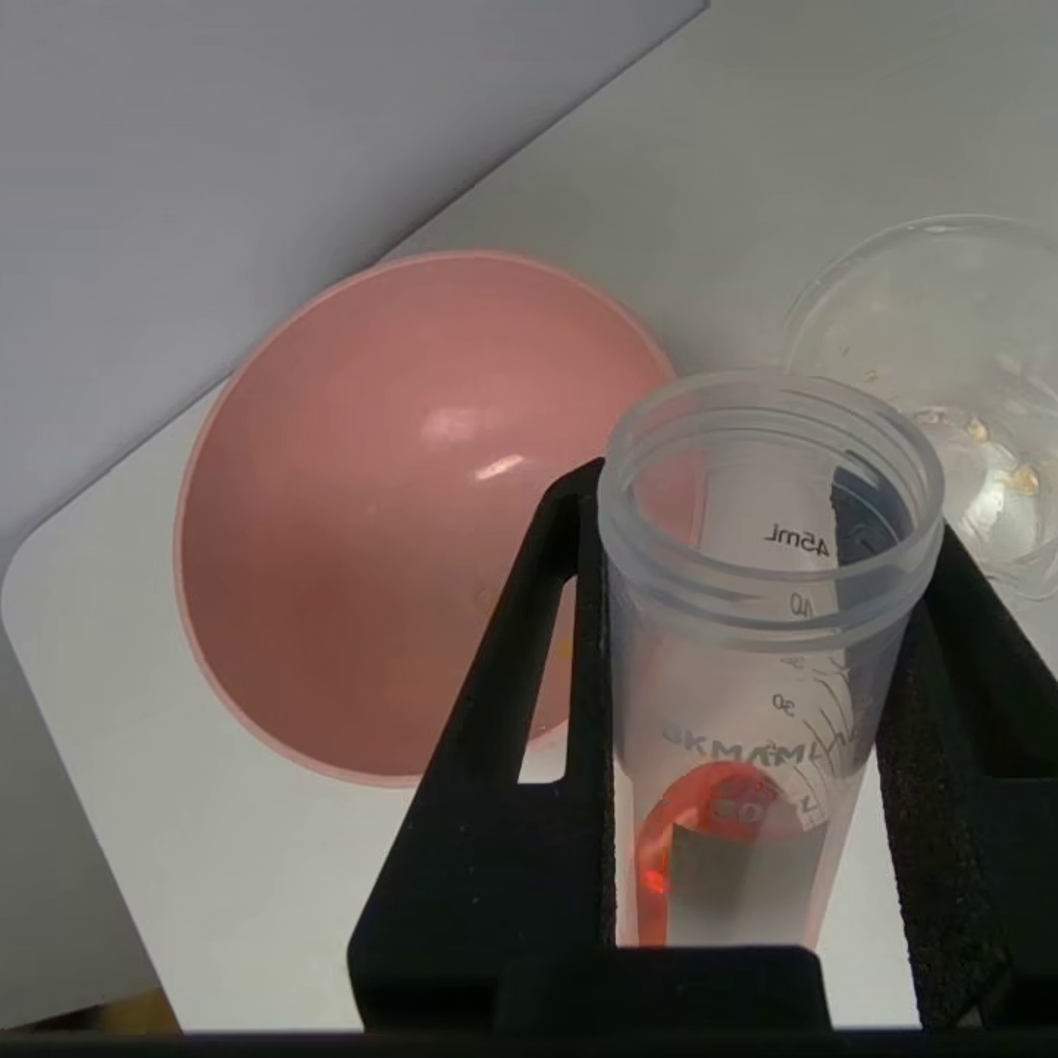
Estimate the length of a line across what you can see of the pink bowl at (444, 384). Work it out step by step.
Real span ≈ 14.7 cm
Opposite edges: (238, 715), (526, 259)
Apparent span = √((526 − 238)² + (715 − 259)²) = 539 px
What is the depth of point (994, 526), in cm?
29.6
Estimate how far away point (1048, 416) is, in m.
0.300
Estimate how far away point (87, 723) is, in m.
0.344
